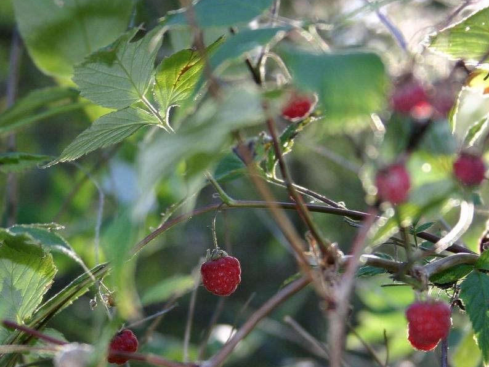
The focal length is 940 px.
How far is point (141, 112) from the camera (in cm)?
36.3
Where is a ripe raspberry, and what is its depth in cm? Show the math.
Position in the image: (427, 324)
Endpoints: (417, 349), (438, 301)
Size in the image = √((438 − 417)² + (349 − 301)²) = 52 px
Actual size ≈ 1.8 cm
Depth = focal length × actual size / size in the image = 940 × 1.8 / 52 = 32.5 cm
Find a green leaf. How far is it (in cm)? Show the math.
Position in the image: (107, 132)
Endpoints: (45, 166), (150, 113)
Size in the image = √((150 − 45)² + (166 − 113)²) = 118 px
Actual size ≈ 4.5 cm
Depth = focal length × actual size / size in the image = 940 × 4.5 / 118 = 35.8 cm
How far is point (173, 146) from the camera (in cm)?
26.1
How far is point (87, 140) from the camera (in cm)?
36.7
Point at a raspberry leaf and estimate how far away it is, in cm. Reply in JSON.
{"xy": [487, 34], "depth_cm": 37.6}
